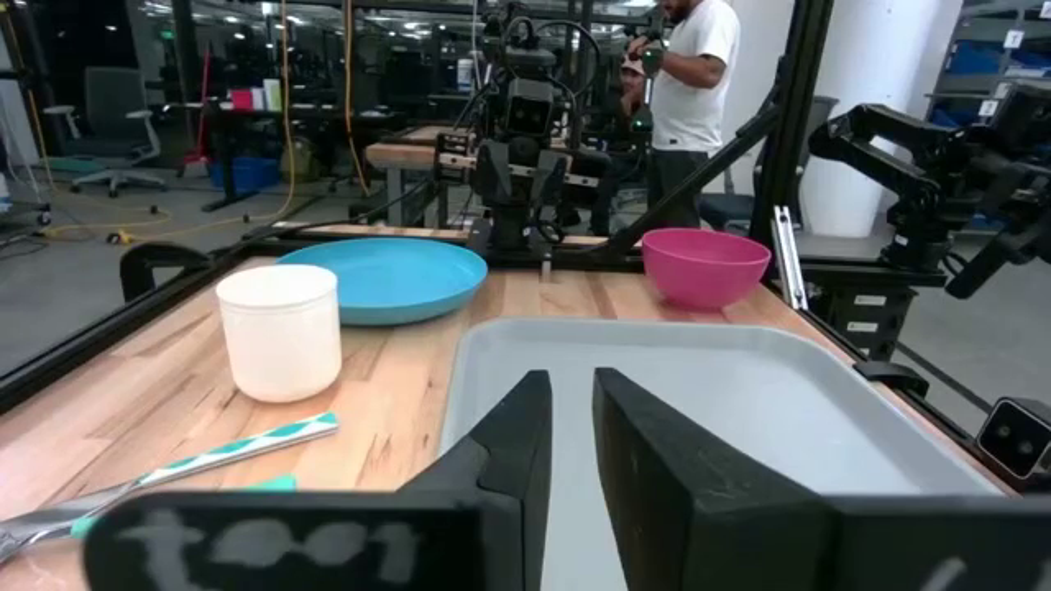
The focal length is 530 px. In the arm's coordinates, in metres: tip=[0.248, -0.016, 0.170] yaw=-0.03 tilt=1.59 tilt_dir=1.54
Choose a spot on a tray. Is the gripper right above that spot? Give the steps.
Tray: pixel (690, 394)
Spot straight below the gripper: below the picture
Error right in the picture ≈ 0.139 m
Error up in the picture ≈ 0.311 m
Picture right, in the arm's axes = (cos(yaw), sin(yaw)) = (cos(-0.03), sin(-0.03)) = (1.000, -0.030)
Picture up, in the arm's axes = (-sin(yaw), cos(yaw)) = (0.030, 1.000)
Move = error right · picture right + error up · picture up = 0.139 · (1.000, -0.030) + 0.311 · (0.030, 1.000) = (0.148, 0.307) m
New position = tip + move = (0.248, -0.016) + (0.148, 0.307) = (0.396, 0.291) m
Length of the move = √(0.148² + 0.307²) = 0.341 m
Lined up (within 0.02 m)? 0.341 ≥ 0.02, so no
